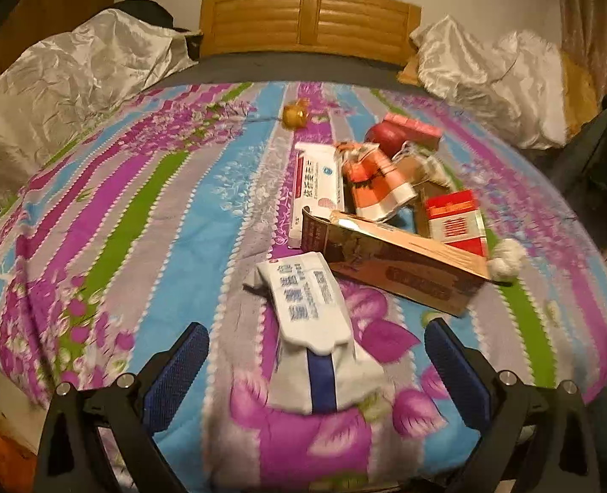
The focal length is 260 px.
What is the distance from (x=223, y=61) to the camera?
1.139 metres

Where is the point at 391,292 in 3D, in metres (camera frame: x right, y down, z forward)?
(0.078, 0.041, 0.219)

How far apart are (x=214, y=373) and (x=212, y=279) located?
0.089 meters

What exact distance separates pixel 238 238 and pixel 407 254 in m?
0.163

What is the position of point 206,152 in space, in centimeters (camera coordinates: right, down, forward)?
(-16.4, -15.8, 39.6)

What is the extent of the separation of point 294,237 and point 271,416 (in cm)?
16.6

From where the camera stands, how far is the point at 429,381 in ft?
0.534

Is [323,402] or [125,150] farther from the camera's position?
[125,150]

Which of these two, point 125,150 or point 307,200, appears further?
point 125,150

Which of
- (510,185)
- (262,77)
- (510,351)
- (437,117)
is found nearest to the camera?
(510,351)

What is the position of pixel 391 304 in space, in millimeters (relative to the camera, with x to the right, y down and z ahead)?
(75, 50, 212)

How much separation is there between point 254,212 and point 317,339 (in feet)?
0.601

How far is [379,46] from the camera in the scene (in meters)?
1.325

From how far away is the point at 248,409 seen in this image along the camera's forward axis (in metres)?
0.143

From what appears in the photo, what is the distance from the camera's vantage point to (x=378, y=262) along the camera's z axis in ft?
0.678

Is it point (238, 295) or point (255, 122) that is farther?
point (255, 122)

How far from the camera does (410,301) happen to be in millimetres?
215

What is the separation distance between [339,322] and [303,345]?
0.028m

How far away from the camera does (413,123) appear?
49.1 centimetres

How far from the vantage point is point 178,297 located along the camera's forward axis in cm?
20.8

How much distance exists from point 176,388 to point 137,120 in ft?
2.363

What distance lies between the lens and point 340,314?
0.530 feet

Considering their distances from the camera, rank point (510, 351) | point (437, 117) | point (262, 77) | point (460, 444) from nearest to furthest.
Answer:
point (460, 444) < point (510, 351) < point (437, 117) < point (262, 77)
